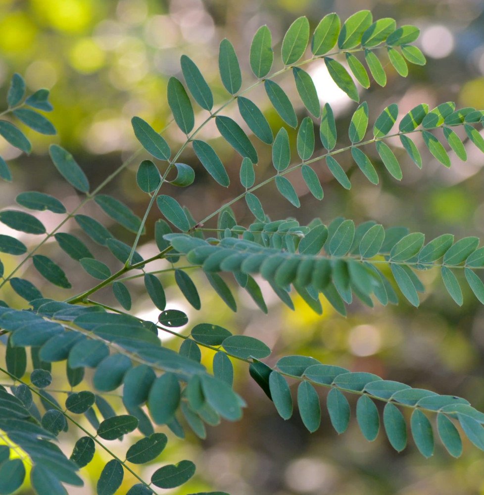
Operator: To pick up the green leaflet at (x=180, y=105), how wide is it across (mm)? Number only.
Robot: 12
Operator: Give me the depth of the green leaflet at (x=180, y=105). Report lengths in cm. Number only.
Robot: 49.8
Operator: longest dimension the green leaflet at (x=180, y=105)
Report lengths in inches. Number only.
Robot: 1.3
